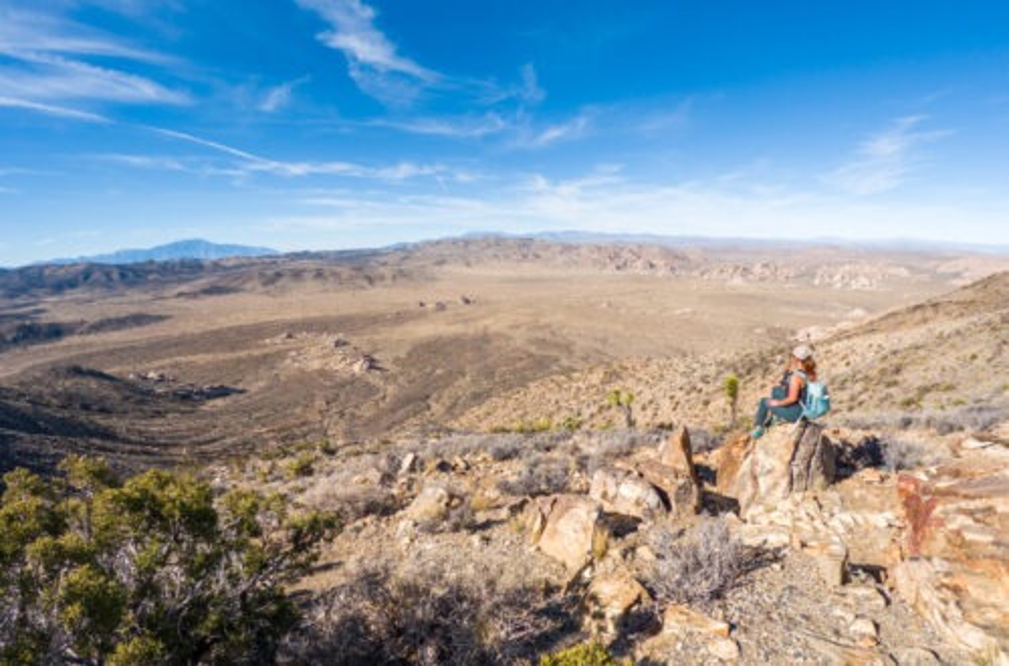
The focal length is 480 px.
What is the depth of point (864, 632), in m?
4.16
